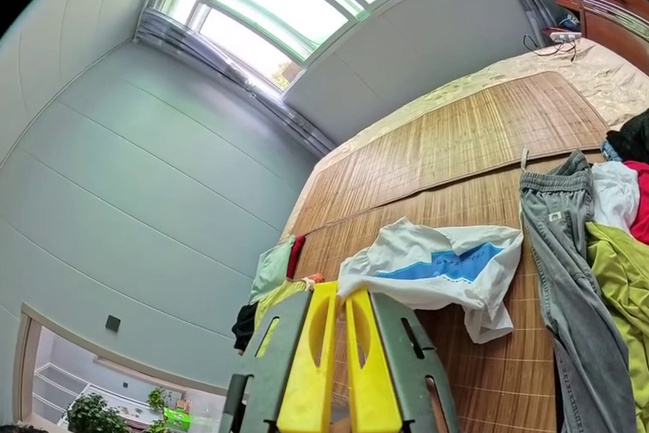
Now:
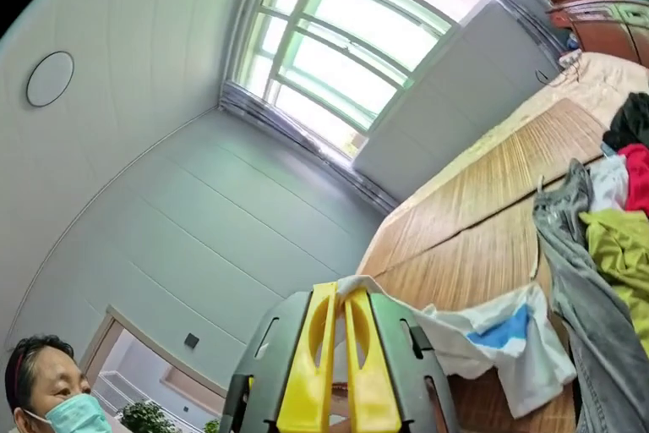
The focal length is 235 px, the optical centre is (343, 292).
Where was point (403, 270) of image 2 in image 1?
[347, 228]
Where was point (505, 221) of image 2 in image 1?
[478, 190]
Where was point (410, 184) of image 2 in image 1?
[350, 124]
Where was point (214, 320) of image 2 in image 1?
[133, 295]
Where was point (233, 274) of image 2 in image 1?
[148, 236]
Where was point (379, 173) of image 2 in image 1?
[314, 109]
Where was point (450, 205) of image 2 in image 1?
[404, 158]
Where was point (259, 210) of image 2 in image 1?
[173, 154]
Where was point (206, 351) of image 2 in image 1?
[130, 332]
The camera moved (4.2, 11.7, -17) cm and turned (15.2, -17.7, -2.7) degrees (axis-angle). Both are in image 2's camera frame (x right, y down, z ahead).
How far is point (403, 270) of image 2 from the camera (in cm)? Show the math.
Same point in image 1: (347, 228)
Lens distortion: small
With the camera's turn undone = (347, 228) rotated by (-15.2, 17.7, 2.7) degrees = (423, 293)
Parallax in y = 293 - 270 = 23 px
Pixels from centre = 293 - 292 = 1 px
Depth = (focal length * move down - pixels from centre * move ahead) / parallax = (235 * 11.7 - 1 * (-17)) / 23 = (2749.5 - (-17)) / 23 = 2766.5 / 23 = 120.3 cm
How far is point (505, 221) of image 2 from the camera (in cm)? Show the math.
Same point in image 1: (478, 190)
Lens distortion: too large to triangulate
Estimated depth ~ 69.3 cm
